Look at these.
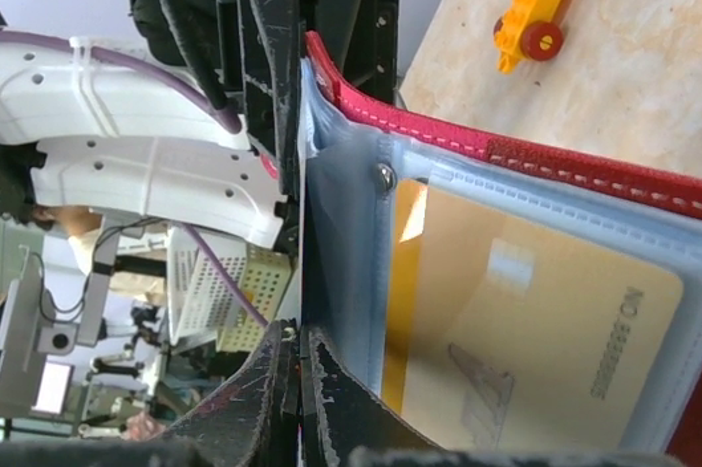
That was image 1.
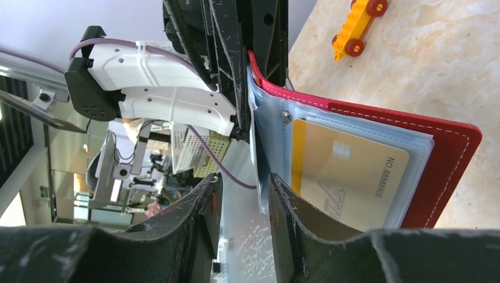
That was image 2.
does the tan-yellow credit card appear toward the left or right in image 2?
right
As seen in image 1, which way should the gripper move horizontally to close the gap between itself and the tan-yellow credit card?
right
